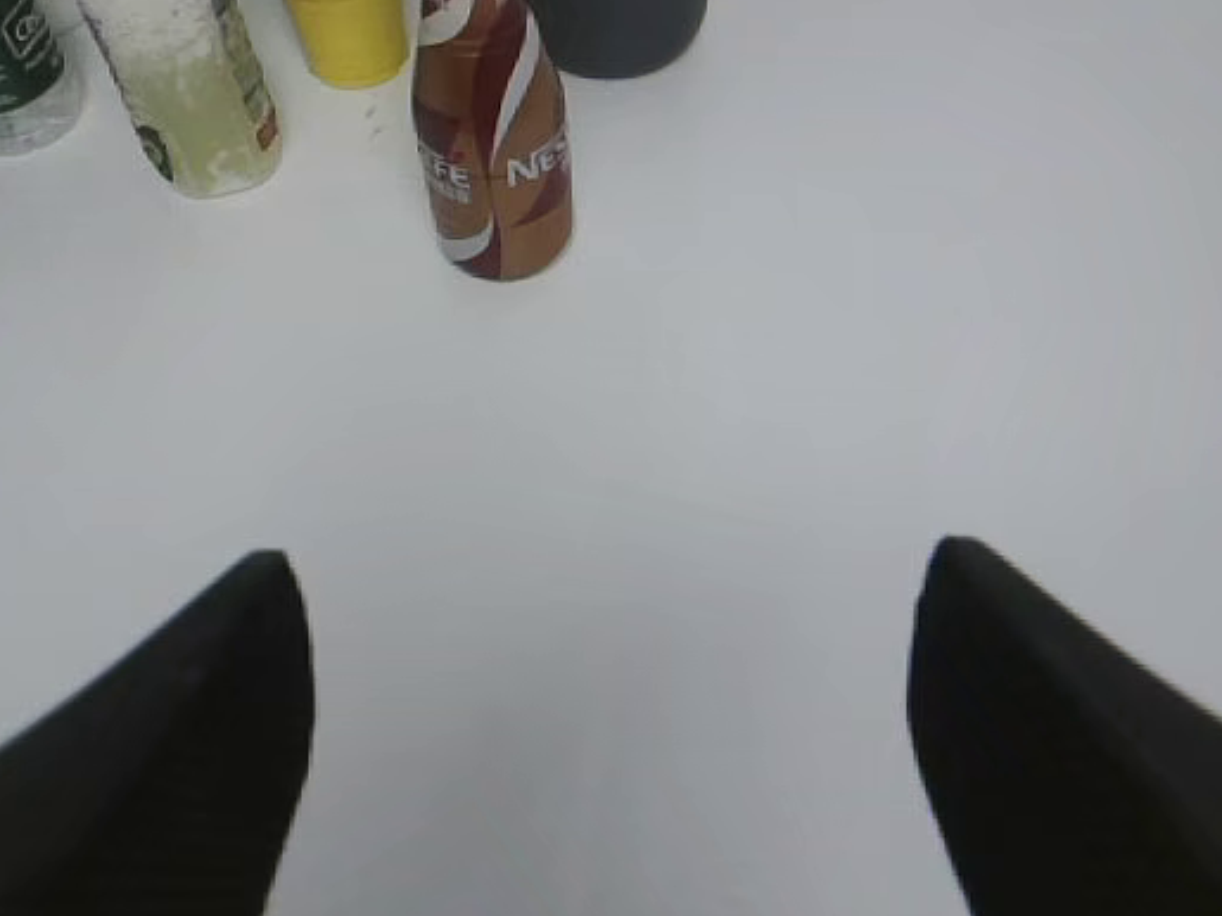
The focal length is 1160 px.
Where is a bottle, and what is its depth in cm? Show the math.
Pixel: (489, 103)
Endpoints: (414, 79), (551, 64)
Size in pixels = √((551 − 414)² + (79 − 64)²) = 138 px
True size ≈ 4.7 cm
Distance = focal length × true size / size in pixels = 1160 × 4.7 / 138 = 39.5 cm
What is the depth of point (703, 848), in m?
0.33
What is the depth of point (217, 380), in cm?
43.0
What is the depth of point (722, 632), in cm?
36.4
